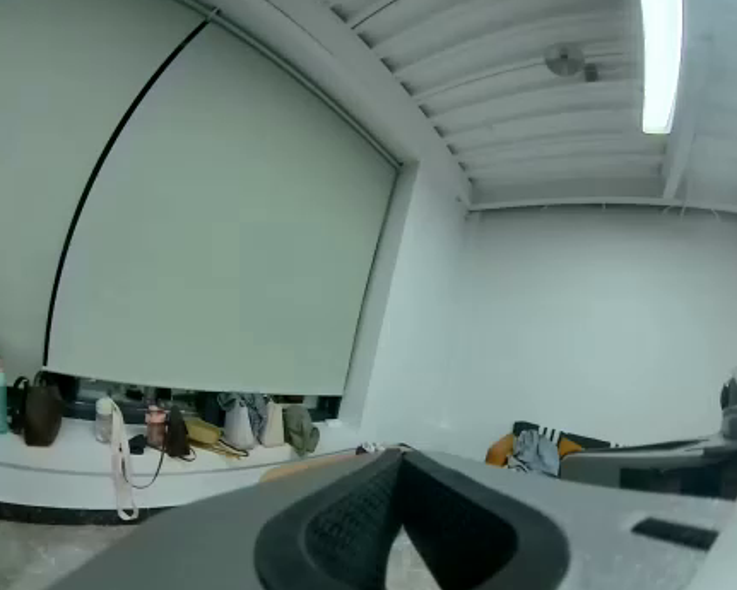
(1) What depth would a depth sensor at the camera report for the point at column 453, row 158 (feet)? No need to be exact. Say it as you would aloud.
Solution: eight feet
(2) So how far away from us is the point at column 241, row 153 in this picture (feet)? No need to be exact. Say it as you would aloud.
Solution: four feet
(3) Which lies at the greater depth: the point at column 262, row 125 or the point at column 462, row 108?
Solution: the point at column 462, row 108
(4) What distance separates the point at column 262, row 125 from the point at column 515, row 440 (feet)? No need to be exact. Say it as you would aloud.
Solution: nine feet
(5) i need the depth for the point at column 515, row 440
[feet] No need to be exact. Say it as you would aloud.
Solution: five feet
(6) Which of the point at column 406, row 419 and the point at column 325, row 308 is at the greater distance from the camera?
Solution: the point at column 406, row 419
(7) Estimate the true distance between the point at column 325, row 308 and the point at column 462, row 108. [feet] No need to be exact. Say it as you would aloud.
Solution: six feet
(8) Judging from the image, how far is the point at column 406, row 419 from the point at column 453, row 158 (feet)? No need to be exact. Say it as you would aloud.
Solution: eight feet
